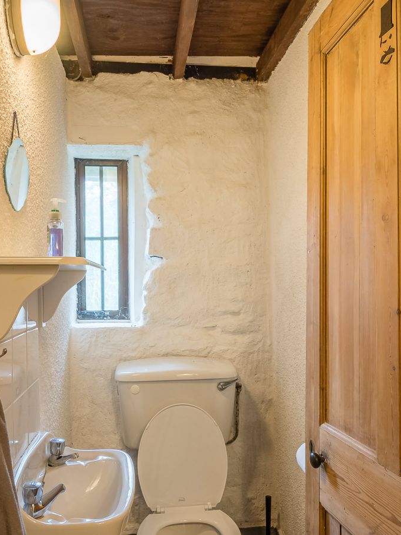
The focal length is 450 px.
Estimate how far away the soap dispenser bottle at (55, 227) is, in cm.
141.0
